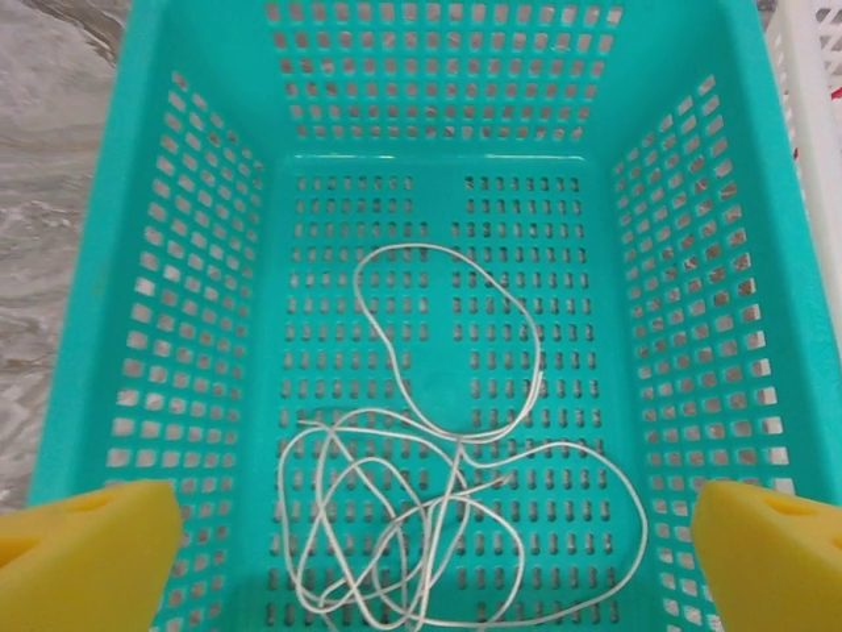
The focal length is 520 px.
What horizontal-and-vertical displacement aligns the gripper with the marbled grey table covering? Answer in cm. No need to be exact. left: 24; up: 9
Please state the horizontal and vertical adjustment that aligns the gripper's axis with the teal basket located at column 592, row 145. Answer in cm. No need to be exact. right: 9; up: 3
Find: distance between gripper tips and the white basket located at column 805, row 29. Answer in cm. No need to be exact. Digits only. 30
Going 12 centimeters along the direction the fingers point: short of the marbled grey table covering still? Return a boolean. true
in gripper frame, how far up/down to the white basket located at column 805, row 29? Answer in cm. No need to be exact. up: 9
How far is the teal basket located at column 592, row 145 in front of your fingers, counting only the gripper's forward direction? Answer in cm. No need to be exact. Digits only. 24
